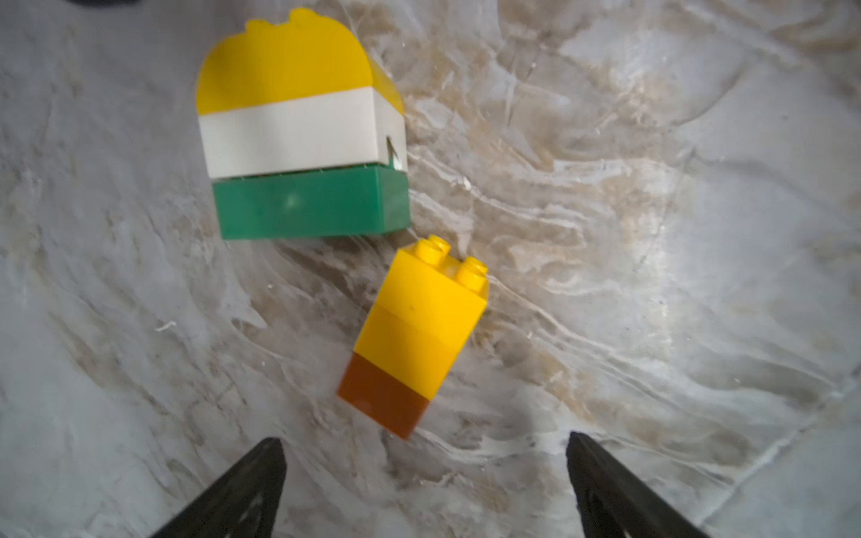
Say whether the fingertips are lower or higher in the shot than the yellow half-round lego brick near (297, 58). Lower
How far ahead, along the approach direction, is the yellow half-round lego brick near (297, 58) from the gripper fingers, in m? About 0.053 m
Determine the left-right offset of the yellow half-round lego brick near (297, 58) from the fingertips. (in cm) Left by 4.1 cm
